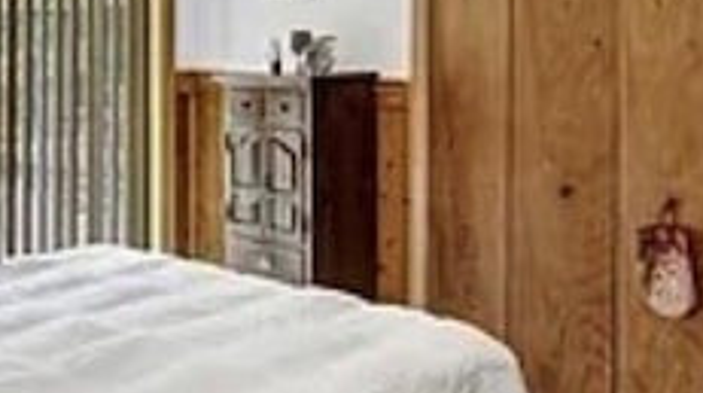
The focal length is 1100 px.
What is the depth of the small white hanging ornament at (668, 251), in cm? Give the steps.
Endpoints: (663, 201), (681, 321)
True size: about 38.5 cm
Size in pixels = sqrt((681 - 663)^2 + (321 - 201)^2) = 121 px
Distance = focal length * true size / size in pixels = 1100 * 38.5 / 121 = 350.0 cm
